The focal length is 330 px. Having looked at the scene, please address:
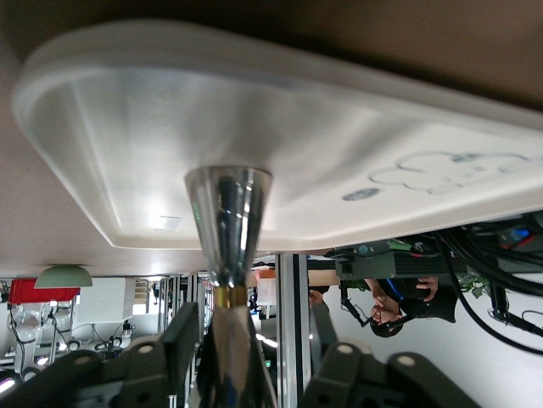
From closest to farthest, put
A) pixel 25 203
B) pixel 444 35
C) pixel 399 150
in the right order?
pixel 444 35
pixel 399 150
pixel 25 203

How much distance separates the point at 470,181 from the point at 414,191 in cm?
2.8

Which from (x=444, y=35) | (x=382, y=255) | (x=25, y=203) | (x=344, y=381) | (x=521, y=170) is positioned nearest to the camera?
(x=444, y=35)

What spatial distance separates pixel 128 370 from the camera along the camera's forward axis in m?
0.103

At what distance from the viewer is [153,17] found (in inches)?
2.47

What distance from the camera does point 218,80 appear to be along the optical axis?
76mm

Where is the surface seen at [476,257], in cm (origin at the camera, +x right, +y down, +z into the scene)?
(16.4, 4.0, 26.5)

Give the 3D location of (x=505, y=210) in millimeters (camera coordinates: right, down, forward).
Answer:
(132, 2, 187)

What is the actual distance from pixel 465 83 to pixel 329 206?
0.441 feet

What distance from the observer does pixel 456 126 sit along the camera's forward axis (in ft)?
0.332

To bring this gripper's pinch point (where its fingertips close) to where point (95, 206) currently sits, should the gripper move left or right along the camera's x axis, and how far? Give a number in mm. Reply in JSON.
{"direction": "left", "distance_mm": 77}

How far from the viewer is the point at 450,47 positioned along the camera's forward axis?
0.072 meters

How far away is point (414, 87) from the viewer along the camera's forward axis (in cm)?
8.1

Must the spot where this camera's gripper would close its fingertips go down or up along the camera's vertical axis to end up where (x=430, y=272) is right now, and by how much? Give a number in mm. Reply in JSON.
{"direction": "down", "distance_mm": 27}

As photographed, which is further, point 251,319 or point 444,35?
point 251,319

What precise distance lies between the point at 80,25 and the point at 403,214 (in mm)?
232

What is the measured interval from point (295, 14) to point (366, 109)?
37 millimetres

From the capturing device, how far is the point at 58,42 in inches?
2.51

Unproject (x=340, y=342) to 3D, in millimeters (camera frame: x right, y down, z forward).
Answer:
(24, 49, 119)

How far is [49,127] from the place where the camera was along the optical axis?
0.273ft

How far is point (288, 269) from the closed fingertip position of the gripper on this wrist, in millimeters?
453

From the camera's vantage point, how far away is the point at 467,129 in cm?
10.5

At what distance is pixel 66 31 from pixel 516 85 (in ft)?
0.356

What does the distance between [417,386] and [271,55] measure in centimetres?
9.7

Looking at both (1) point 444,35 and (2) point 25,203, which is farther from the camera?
(2) point 25,203

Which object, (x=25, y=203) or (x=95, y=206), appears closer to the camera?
(x=95, y=206)

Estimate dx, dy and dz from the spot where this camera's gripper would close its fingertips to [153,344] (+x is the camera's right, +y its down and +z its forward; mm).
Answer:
(-34, -13, -46)
